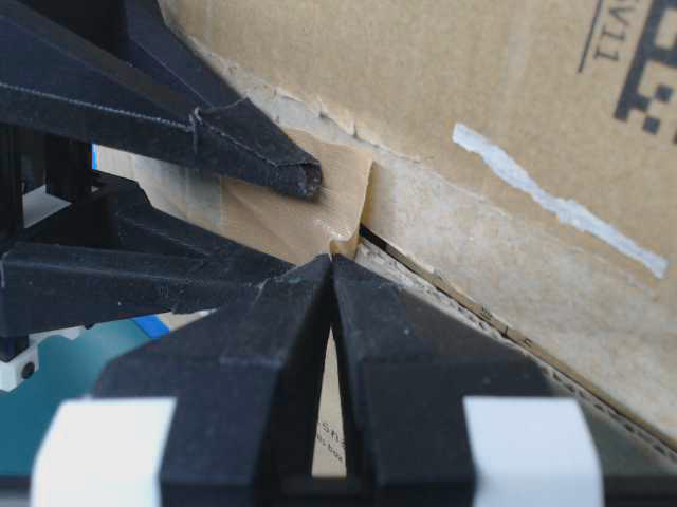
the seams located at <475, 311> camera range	13 cm
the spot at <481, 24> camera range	11 cm
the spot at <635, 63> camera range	9 cm
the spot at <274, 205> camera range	17 cm
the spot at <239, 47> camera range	16 cm
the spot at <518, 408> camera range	7 cm
